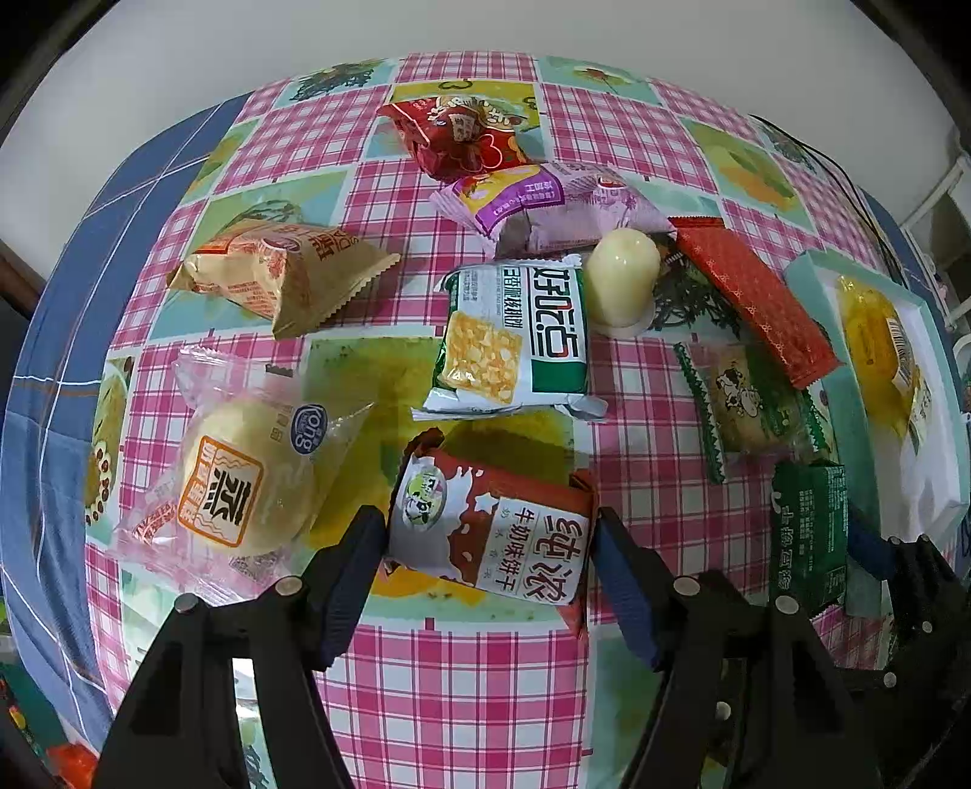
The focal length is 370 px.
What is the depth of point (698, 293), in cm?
16.9
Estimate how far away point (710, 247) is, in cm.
15.9
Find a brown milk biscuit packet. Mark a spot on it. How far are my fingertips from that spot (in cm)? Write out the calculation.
Where the fingertips would meet: at (483, 514), depth ≈ 13.1 cm
Brown milk biscuit packet: at (491, 534), depth ≈ 10.9 cm
Ahead = object depth - fingertip depth = 10.9 - 13.1 = -2.2 cm
Right of the fingertips ≈ 0.3 cm
Down from the fingertips ≈ 0.1 cm
Straight-line distance = √(ahead² + right² + down²) = √((-2.2)² + 0.3² + 0.1²) = 2.2 cm
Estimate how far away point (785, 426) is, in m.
0.128
